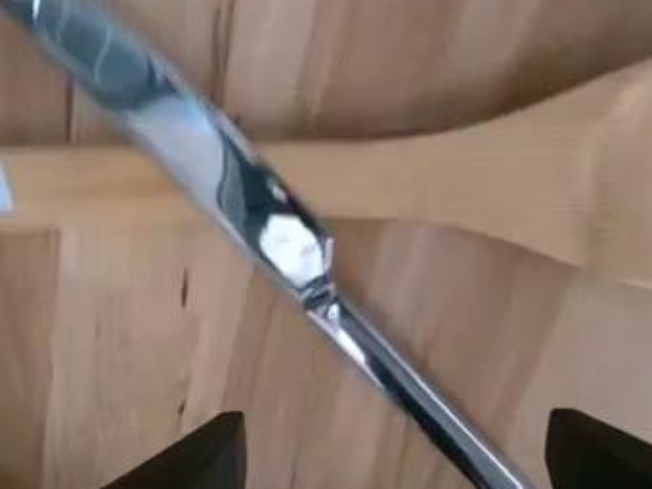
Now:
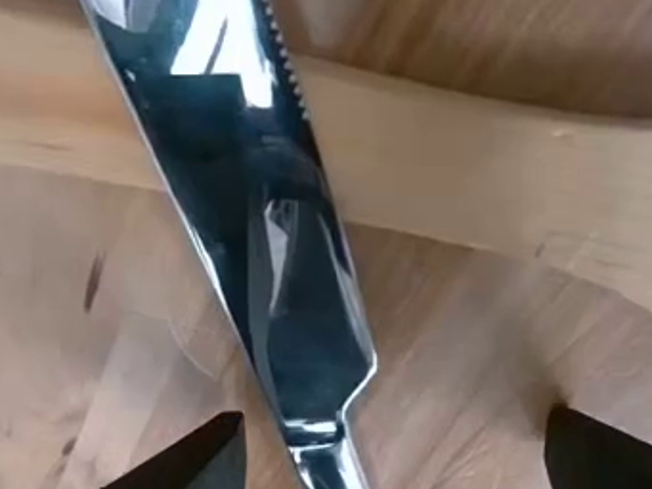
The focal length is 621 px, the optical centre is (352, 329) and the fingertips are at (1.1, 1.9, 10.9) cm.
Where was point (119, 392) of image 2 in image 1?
[207, 362]
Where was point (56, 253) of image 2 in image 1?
[164, 276]
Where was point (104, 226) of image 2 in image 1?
[186, 251]
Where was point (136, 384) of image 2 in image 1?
[216, 355]
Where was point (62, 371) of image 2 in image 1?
[172, 353]
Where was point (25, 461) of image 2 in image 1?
[157, 422]
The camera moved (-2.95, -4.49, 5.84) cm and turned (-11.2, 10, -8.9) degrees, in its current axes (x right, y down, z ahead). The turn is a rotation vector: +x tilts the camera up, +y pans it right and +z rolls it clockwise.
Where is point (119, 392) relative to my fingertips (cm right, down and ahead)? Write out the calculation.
In image 1: (207, 362)
Lens distortion: small
Without the rotation = (207, 362) rotated by (11.2, -10, 8.9) degrees = (90, 205)
Shift in y = 205 − 392 = -187 px
Pixels from centre = 205 − 329 = -124 px
Depth = (focal length × move down − pixels from centre × move ahead) / shift = (621 × (-4.49) − (-124) × 5.84) / (-187) = (-2788.29 − (-724.16)) / (-187) = -2064.13 / (-187) = 11.0 cm
Right of the camera = (x − centre x) × depth / focal length = (119 − 352) × 11.0 / 621 = -4.1 cm
Down from the camera = (y − centre y) × depth / focal length = (392 − 329) × 11.0 / 621 = 1.1 cm
Offset = (right, down, depth) − fingertips = (-4.1, 1.1, 11.0) − (1.1, 1.9, 10.9) = (-5.2, -0.8, 0.1) cm
Would the fingertips close on that exact spot? no
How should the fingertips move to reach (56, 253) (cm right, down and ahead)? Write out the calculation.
In image 1: (164, 276)
Lens distortion: small
Without the rotation = (164, 276) rotated by (11.2, -10, 8.9) degrees = (49, 100)
Shift in y = 100 − 253 = -153 px
Pixels from centre = 100 − 329 = -229 px
Depth = (focal length × move down − pixels from centre × move ahead) / shift = (621 × (-4.49) − (-229) × 5.84) / (-153) = (-2788.29 − (-1337.36)) / (-153) = -1450.93 / (-153) = 9.5 cm
Right of the camera = (x − centre x) × depth / focal length = (56 − 352) × 9.5 / 621 = -4.5 cm
Down from the camera = (y − centre y) × depth / focal length = (253 − 329) × 9.5 / 621 = -1.2 cm
Offset = (right, down, depth) − fingertips = (-4.5, -1.2, 9.5) − (1.1, 1.9, 10.9) = (-5.6, -3.1, -1.4) cm
Would the fingertips close on that exact spot? no
